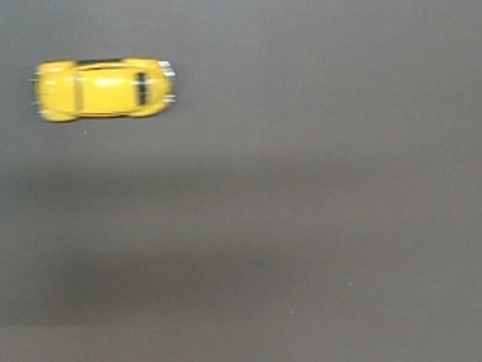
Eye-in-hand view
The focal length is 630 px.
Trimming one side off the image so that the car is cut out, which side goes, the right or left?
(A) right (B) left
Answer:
B
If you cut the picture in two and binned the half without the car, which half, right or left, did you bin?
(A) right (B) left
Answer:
A
